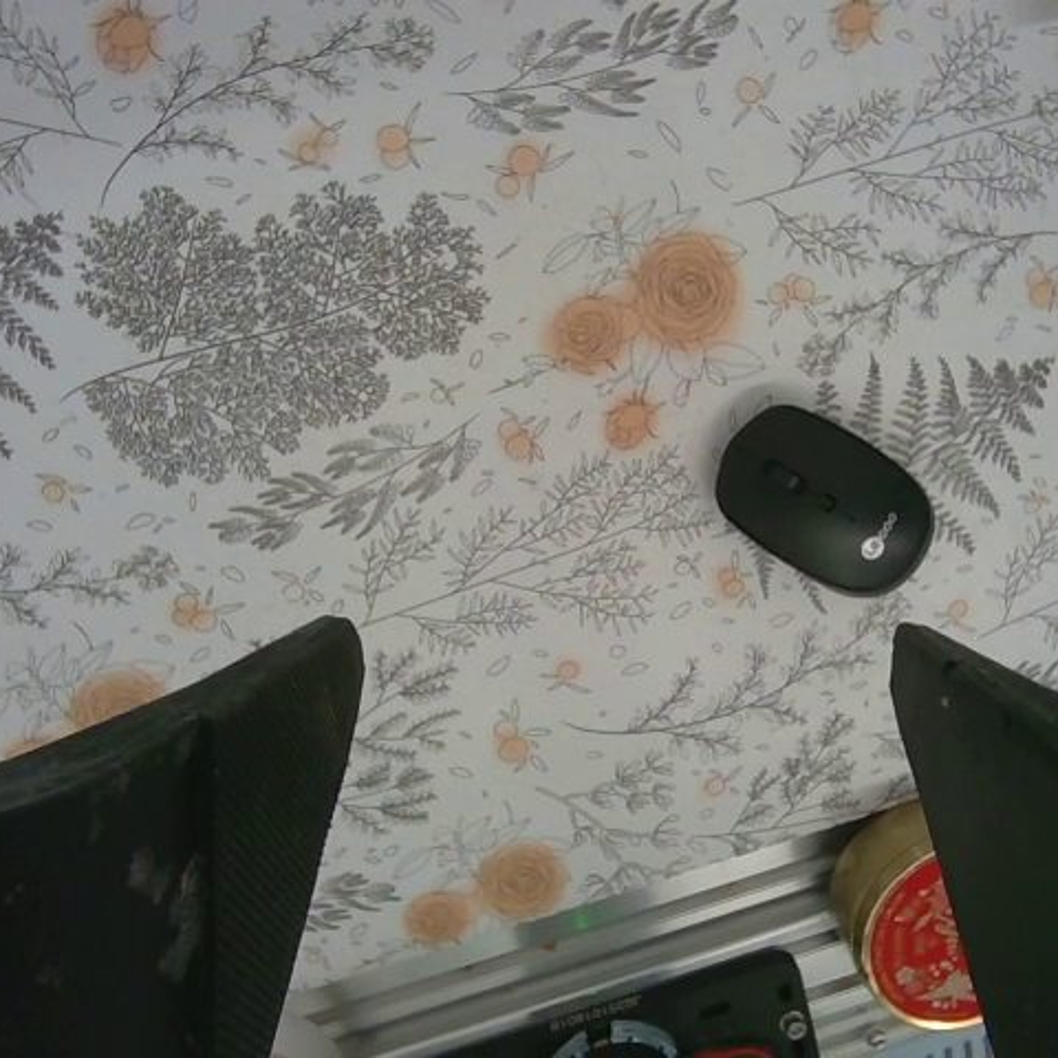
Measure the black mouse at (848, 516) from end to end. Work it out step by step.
True span: about 9.3 cm
Edge pixels: (730, 442), (920, 561)
Span in the image = sqrt((920 - 730)^2 + (561 - 442)^2) = 224 px
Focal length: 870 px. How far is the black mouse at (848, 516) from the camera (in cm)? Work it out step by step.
Distance = focal length * true span / span in the image = 870 * 9.3 / 224 = 36.1 cm
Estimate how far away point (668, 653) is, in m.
0.375
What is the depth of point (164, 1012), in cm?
8.3
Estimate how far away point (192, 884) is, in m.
0.088
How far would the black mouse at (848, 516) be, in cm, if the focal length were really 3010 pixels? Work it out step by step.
Distance = focal length * true span / span in the image = 3010 * 9.3 / 224 = 125.0 cm
